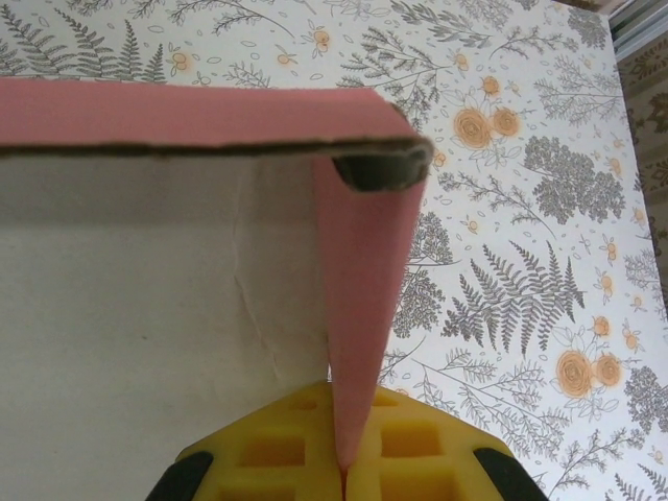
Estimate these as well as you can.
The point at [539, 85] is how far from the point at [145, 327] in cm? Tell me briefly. 44.6 centimeters or so.
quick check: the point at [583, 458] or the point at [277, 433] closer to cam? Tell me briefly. The point at [277, 433] is in front.
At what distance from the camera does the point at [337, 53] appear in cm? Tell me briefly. 34.5 centimeters from the camera.
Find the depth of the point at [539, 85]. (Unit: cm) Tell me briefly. Its depth is about 41.6 centimeters.
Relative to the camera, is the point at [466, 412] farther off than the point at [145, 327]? Yes.
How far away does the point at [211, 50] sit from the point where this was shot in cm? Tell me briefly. 30.8 centimeters, roughly.
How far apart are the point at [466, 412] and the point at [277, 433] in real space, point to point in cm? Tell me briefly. Looks like 28.7 centimeters.
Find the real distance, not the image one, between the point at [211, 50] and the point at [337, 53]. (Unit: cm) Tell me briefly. I'd say 10.4 centimeters.
